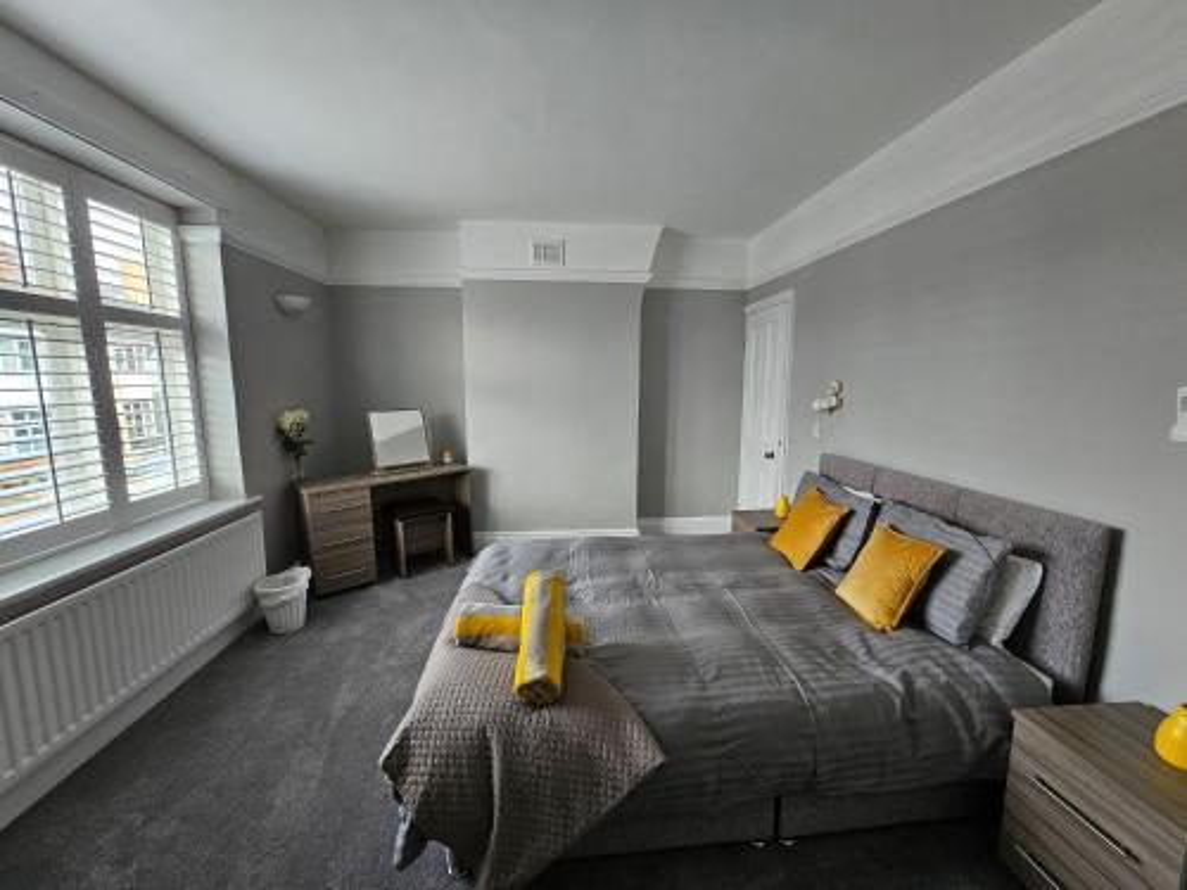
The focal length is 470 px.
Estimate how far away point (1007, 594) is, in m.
1.714
